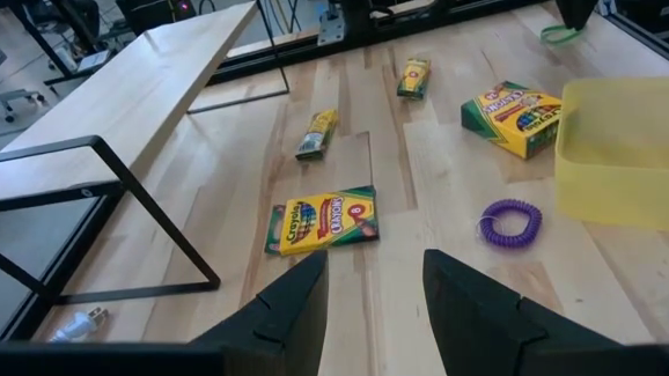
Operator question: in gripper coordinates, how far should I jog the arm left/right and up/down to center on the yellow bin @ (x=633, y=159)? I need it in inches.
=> Right by 10.3 in; down by 1.2 in.
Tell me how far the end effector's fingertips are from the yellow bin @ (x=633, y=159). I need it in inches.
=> 14.2 in.
